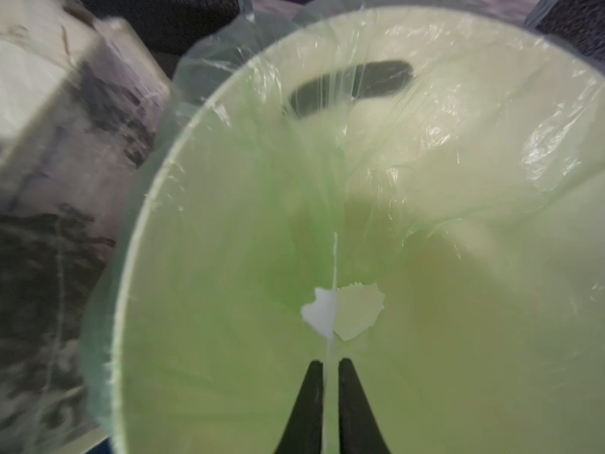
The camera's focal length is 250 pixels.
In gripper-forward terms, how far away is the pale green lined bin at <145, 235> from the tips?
1.1 centimetres

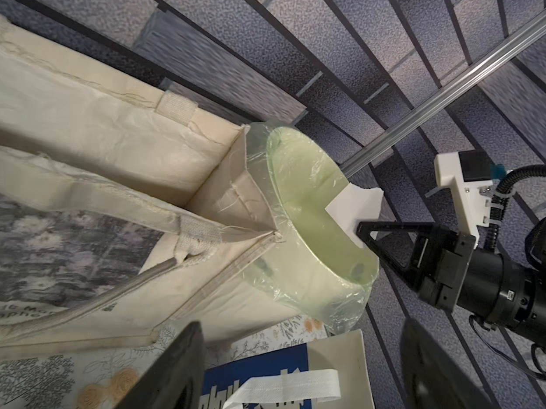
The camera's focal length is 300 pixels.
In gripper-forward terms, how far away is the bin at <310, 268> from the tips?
19.7 centimetres

